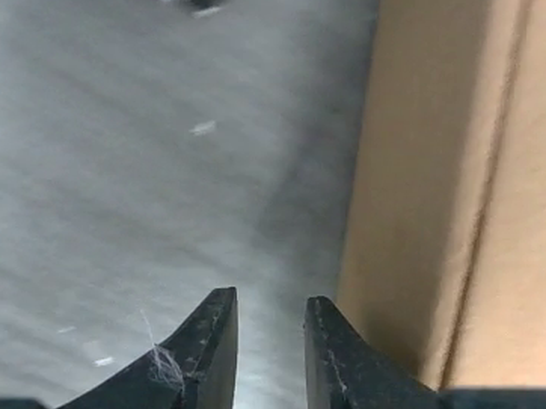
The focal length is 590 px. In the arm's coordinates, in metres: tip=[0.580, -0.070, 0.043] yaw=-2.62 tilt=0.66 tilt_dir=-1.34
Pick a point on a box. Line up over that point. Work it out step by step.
Box: at (545, 138)
Spot straight below the gripper: (250, 272)
Offset right in the image ≈ 0.038 m
Offset up in the image ≈ 0.045 m
Image right, in the arm's axes = (cos(yaw), sin(yaw)) = (cos(-2.62), sin(-2.62)) = (-0.867, -0.498)
Image up, in the arm's axes = (-sin(yaw), cos(yaw)) = (0.498, -0.867)
Move = offset right × image right + offset up × image up = 0.038 × (-0.867, -0.498) + 0.045 × (0.498, -0.867) = (-0.011, -0.058) m
Target = tip + move = (0.580, -0.070) + (-0.011, -0.058) = (0.569, -0.128) m
Length of the move = √((-0.011)² + (-0.058)²) = 0.059 m
Already lined up (within 0.02 m)? 0.059 ≥ 0.02, so no
